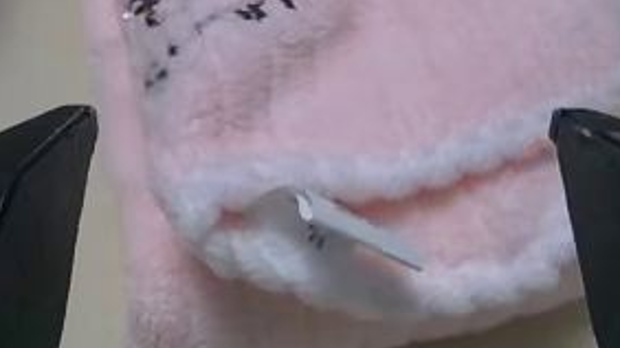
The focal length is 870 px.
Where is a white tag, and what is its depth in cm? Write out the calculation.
Pixel: (308, 214)
Endpoints: (266, 196), (418, 270)
Span in the image = sqrt((418 - 266)^2 + (270 - 196)^2) = 169 px
Actual span ≈ 3.5 cm
Depth = focal length * actual span / span in the image = 870 * 3.5 / 169 = 18.0 cm
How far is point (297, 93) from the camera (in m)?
0.20
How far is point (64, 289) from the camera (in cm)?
11.2
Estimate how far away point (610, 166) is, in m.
0.11
